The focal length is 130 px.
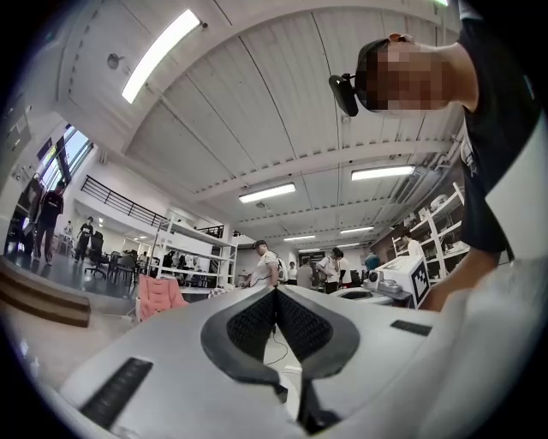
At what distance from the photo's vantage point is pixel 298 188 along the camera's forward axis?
2932mm

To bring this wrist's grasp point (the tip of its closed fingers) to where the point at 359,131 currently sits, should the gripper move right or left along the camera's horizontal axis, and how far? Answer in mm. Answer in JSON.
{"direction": "right", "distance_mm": 1293}

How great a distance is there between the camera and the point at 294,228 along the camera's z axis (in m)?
5.20

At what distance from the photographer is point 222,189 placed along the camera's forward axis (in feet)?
8.98

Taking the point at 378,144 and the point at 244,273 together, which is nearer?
the point at 378,144

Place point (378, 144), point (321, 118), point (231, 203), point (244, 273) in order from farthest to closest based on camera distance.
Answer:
point (244, 273) > point (231, 203) > point (378, 144) > point (321, 118)

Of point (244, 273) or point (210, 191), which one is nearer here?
point (210, 191)

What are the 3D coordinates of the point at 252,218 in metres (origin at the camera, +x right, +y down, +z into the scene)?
(-0.803, -0.020, 4.504)

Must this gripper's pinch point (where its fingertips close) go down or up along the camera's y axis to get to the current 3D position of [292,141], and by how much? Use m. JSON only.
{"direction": "up", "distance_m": 1.270}

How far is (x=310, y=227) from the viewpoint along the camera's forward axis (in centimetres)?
513.8

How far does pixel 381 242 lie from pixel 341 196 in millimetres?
4616

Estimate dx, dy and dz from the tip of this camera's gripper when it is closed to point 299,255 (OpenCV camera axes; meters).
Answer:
(1.280, 1.874, 6.533)

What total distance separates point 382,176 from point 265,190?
2193mm

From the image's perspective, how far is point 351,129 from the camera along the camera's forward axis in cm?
155.1

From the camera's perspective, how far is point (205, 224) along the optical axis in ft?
29.89

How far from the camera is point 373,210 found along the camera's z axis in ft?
12.28

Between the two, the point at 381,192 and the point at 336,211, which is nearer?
the point at 381,192

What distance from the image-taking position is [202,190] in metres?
3.00

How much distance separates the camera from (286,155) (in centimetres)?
211.0

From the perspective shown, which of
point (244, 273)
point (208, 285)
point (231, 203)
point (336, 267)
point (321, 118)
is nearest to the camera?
point (321, 118)

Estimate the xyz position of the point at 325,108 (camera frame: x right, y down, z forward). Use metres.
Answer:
(0.669, -1.453, 1.330)

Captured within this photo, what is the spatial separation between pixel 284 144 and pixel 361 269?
704.1cm

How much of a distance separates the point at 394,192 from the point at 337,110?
2.81 metres

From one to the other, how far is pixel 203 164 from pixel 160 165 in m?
1.05

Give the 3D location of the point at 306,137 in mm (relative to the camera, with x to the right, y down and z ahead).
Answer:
(480, -1254, 1776)

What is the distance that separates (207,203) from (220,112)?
2.75m

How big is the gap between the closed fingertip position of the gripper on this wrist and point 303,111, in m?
2.00
